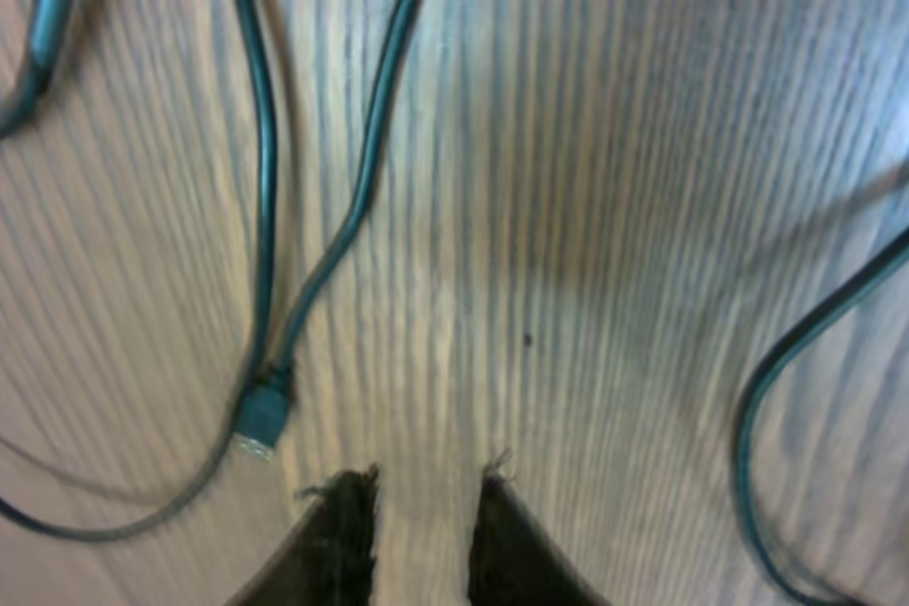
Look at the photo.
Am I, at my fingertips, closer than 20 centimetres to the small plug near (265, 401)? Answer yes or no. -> Yes.
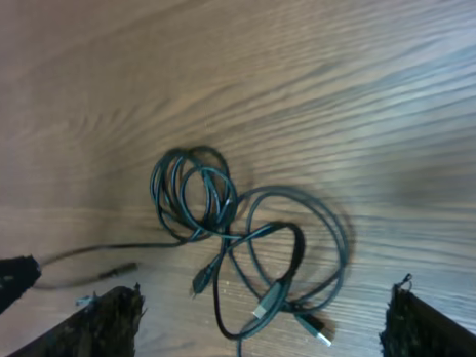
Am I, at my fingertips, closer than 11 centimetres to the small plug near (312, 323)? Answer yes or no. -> No.
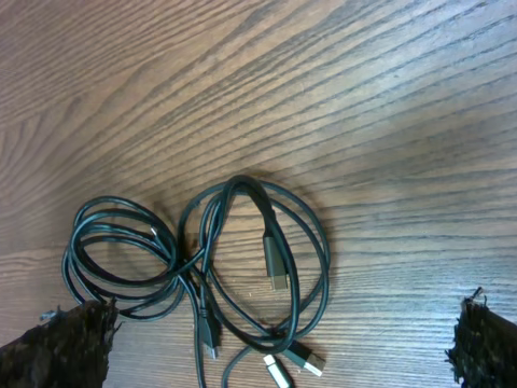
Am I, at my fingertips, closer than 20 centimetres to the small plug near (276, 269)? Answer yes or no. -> Yes.
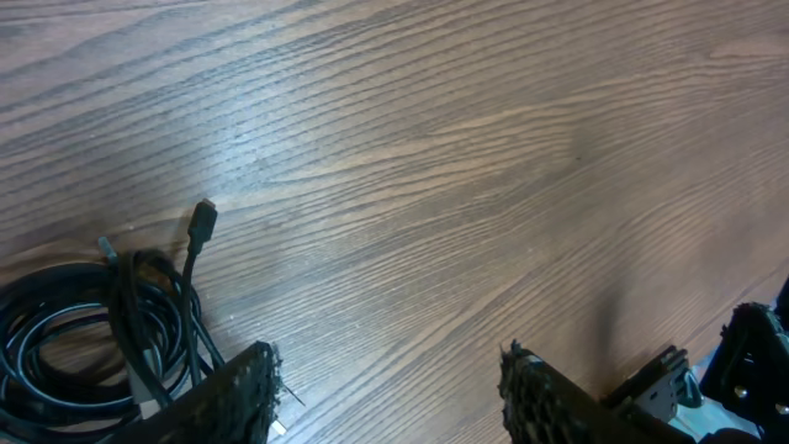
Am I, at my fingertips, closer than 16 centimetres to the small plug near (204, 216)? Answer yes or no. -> No.
